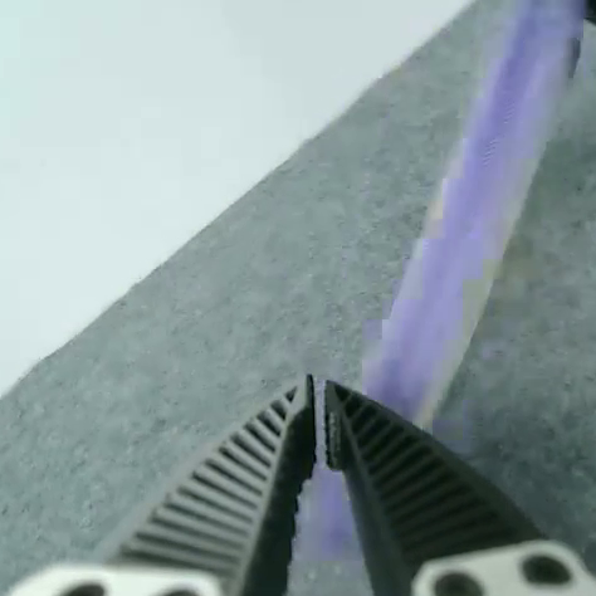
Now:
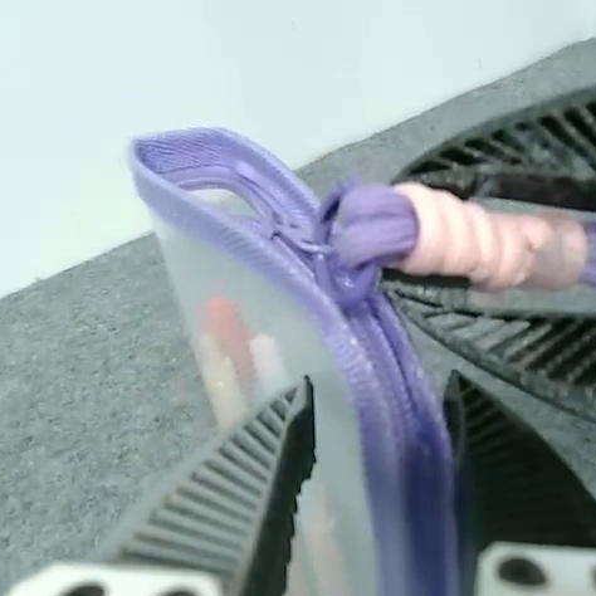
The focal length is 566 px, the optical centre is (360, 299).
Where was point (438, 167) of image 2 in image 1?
moved
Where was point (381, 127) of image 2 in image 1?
[411, 48]
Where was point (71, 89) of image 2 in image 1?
[110, 102]
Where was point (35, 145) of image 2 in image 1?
[96, 162]
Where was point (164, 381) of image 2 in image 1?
[261, 347]
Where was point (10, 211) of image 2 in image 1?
[93, 229]
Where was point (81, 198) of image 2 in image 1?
[148, 200]
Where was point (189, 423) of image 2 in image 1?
[291, 379]
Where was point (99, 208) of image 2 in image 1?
[167, 205]
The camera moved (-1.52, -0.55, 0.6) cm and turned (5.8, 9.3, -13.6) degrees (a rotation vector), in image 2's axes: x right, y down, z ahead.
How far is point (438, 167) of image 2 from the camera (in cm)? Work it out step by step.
In image 1: it moved, so can't triangulate
Estimated depth ≈ 11.1 cm
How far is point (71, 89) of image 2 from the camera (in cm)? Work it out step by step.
In image 1: (110, 102)
Lens distortion: small
Corrected for the turn = (110, 102) rotated by (-5.8, -9.3, 13.6) degrees = (55, 85)
Disparity in x = 55 - 71 = -16 px
Pixels from centre = 55 - 360 = -305 px
Depth = (focal length * move right - pixels from centre * move ahead) / disparity = (566 * (-1.52) - (-305) * 0.6) / (-16) = (-860.32 - (-183)) / (-16) = -677.32 / (-16) = 42.3 cm
